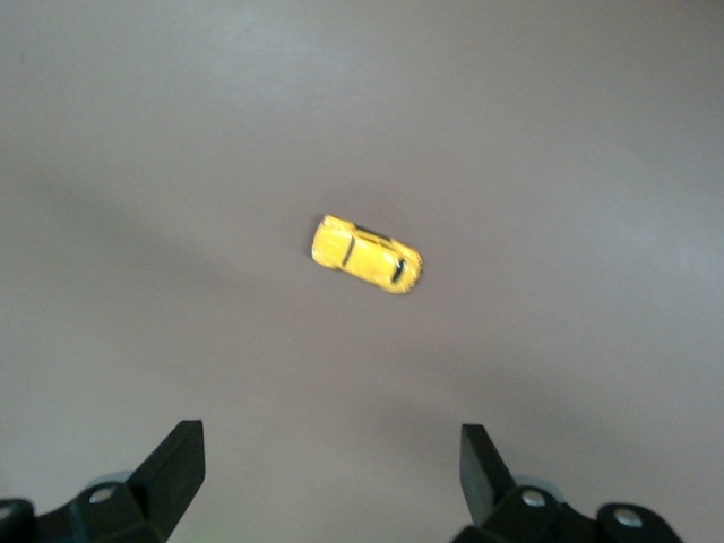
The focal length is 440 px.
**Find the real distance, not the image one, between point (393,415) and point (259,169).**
About 286 millimetres apart.

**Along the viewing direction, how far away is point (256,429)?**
It's roughly 474 millimetres from the lens.

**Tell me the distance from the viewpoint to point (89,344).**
473 millimetres.

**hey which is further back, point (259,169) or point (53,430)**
Point (53,430), by depth.

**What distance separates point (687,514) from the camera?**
Roughly 450 millimetres.

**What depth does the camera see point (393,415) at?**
It's roughly 459 millimetres from the lens.

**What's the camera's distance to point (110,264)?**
Looks like 456 millimetres.

